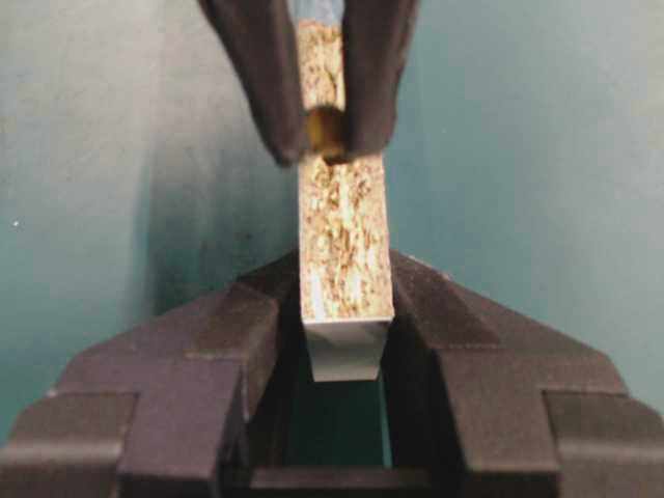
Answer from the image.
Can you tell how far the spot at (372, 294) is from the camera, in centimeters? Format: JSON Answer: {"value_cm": 11.6}
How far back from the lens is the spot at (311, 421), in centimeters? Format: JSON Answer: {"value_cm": 16.3}
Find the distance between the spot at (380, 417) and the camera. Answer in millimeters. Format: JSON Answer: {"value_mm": 163}
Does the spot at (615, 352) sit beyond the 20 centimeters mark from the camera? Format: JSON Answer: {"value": false}
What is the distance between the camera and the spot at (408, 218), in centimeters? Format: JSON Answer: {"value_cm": 18.3}
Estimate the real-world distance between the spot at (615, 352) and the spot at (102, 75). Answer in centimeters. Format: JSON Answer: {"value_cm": 16.7}
